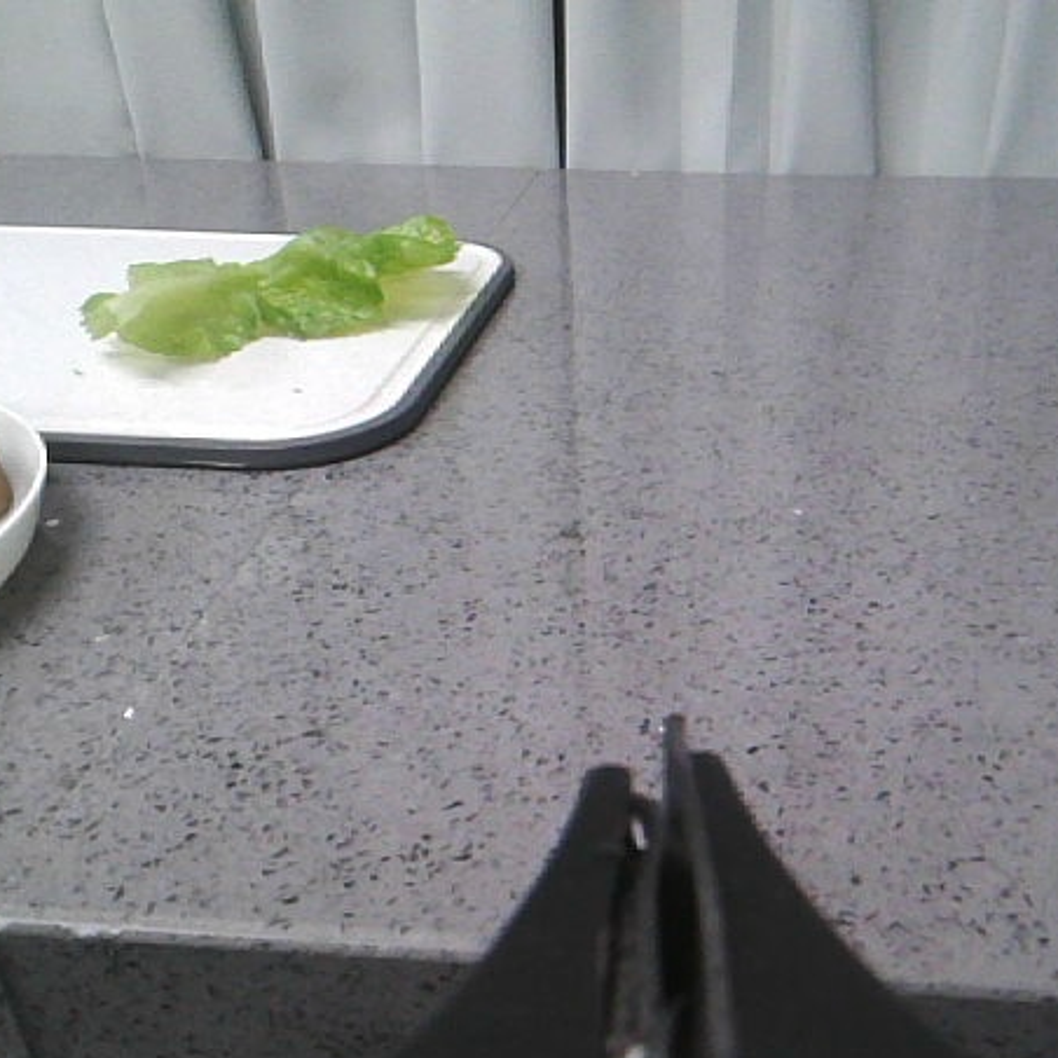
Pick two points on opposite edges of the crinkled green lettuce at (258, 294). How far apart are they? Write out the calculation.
Actual size ≈ 14.1 cm
Edges: (86, 327), (452, 258)
Apparent size = sqrt((452 - 86)^2 + (327 - 258)^2) = 372 px
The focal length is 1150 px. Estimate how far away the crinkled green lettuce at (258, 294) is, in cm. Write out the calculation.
Distance = focal length * actual size / apparent size = 1150 * 14.1 / 372 = 43.6 cm
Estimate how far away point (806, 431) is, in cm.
38.1
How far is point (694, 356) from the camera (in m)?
0.443
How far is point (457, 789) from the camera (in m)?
0.228
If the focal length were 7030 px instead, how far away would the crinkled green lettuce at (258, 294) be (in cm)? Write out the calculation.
Distance = focal length * actual size / apparent size = 7030 * 14.1 / 372 = 266.5 cm
